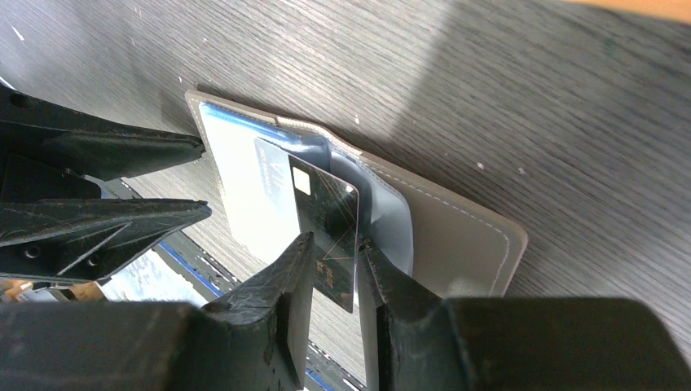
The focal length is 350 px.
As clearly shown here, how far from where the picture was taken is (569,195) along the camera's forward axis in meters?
0.10

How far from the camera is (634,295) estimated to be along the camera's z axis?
0.339ft

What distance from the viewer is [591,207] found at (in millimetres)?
96

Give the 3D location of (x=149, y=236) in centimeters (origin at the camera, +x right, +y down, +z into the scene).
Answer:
(-10.5, 2.0, 19.1)

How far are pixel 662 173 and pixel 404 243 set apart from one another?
7.8 cm

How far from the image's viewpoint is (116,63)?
20.3cm

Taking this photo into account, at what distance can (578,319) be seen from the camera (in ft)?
0.11

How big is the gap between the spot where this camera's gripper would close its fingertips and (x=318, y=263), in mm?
23

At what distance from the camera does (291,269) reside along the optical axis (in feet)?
0.34

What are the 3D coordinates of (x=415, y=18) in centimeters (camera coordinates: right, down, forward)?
(2.0, -4.9, 9.4)

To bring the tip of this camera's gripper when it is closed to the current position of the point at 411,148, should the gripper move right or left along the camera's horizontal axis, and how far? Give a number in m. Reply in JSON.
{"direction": "right", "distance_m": 0.027}

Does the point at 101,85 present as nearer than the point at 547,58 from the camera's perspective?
No

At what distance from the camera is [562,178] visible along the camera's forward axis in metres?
0.10

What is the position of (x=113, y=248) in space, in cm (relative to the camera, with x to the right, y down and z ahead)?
(-12.6, 2.7, 19.3)

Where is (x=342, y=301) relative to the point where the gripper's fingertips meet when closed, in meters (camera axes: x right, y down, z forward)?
(0.004, 0.033, 0.026)

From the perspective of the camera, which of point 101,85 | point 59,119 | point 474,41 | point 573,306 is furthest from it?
point 101,85

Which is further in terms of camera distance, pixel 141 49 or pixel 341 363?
pixel 341 363

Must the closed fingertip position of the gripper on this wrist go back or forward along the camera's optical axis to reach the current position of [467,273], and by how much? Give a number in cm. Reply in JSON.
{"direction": "back", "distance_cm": 1.8}

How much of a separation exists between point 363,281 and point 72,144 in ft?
0.52

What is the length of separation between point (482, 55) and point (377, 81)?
0.03m

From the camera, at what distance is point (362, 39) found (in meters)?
0.11

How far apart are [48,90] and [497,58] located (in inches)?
14.37

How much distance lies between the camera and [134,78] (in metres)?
0.20

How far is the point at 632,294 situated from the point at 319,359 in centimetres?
24.7

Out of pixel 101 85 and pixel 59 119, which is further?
pixel 101 85

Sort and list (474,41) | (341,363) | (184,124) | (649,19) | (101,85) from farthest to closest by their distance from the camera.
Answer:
(341,363)
(101,85)
(184,124)
(474,41)
(649,19)

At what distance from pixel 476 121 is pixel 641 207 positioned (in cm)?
4.6
